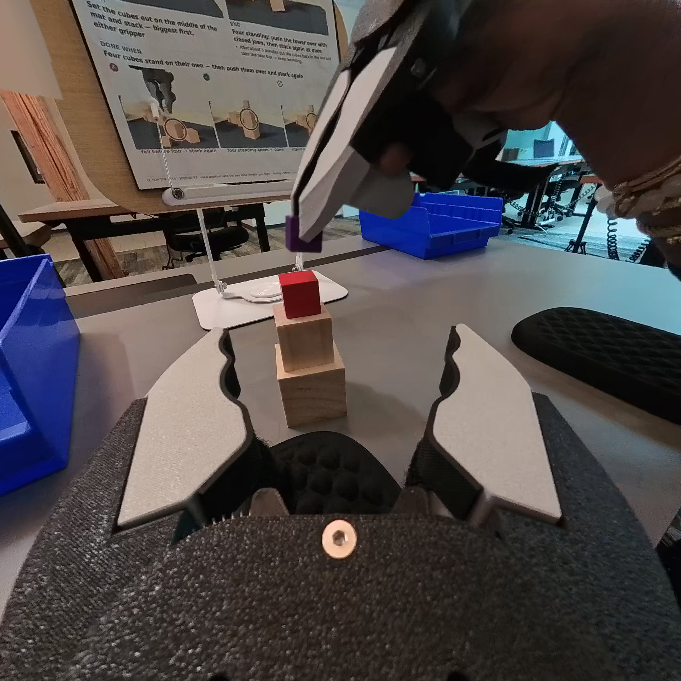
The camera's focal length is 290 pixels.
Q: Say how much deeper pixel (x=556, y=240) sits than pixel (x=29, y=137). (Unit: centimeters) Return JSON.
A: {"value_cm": 148.8}
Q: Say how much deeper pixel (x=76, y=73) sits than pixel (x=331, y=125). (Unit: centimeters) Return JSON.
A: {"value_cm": 10.5}
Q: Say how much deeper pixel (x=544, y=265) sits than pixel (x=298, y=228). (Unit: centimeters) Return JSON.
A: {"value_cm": 36.9}
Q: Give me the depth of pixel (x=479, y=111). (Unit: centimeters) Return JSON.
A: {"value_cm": 16.5}
